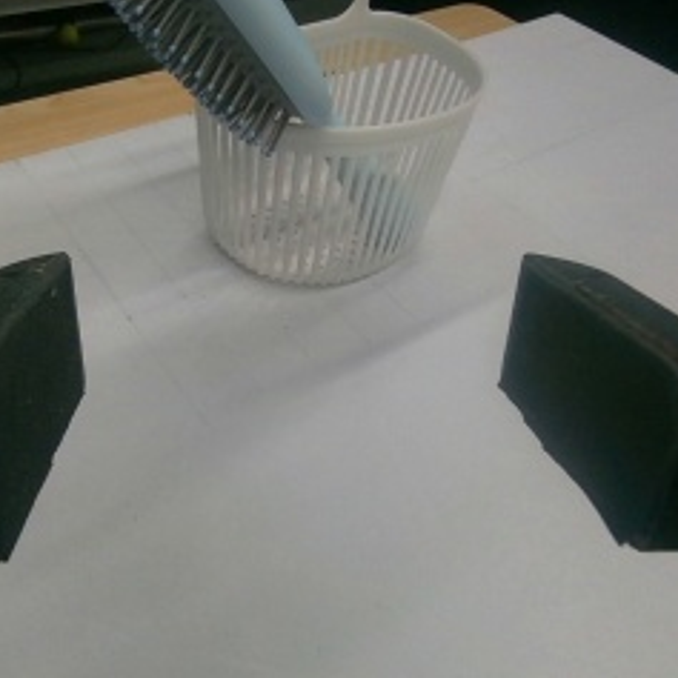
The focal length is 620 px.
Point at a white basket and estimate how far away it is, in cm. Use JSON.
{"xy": [318, 207], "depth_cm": 27.7}
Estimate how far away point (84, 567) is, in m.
0.217
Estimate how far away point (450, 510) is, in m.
0.244
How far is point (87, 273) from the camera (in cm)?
31.4
